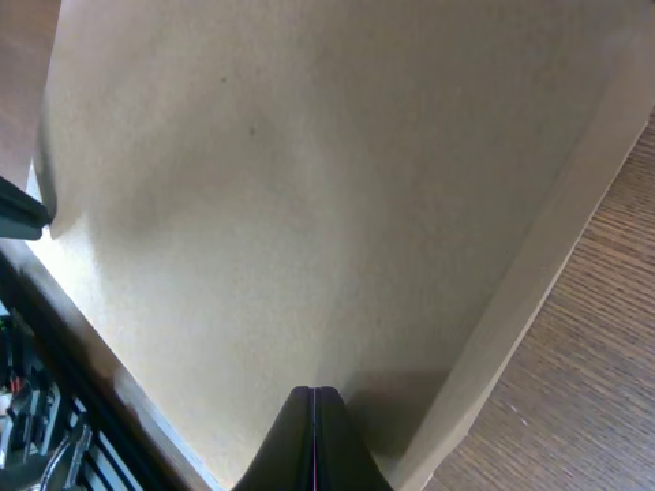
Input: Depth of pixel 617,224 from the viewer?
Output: Close to 6.0 in.
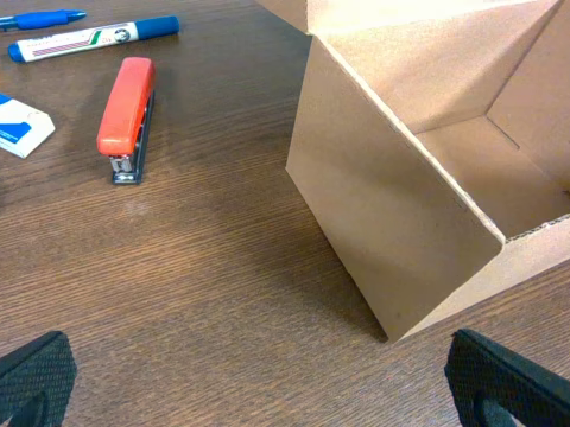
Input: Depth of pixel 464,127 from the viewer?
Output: Close to 12.7 in.
